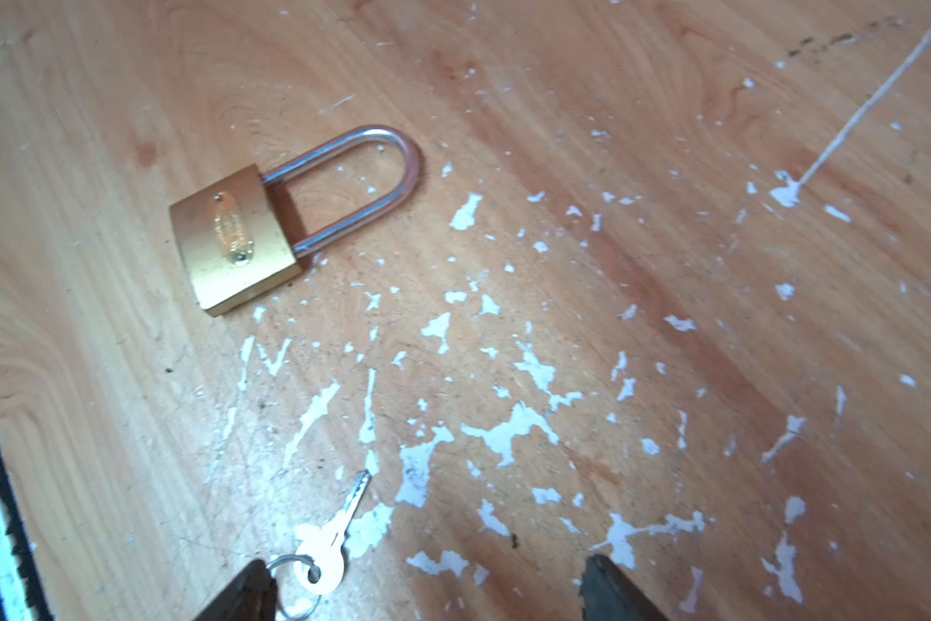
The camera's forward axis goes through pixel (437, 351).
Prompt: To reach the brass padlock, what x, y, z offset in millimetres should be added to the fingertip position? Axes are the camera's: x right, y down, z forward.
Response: [-82, -87, 84]

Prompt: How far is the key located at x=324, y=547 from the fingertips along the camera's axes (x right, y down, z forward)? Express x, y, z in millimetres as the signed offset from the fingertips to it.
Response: [-39, 23, 63]

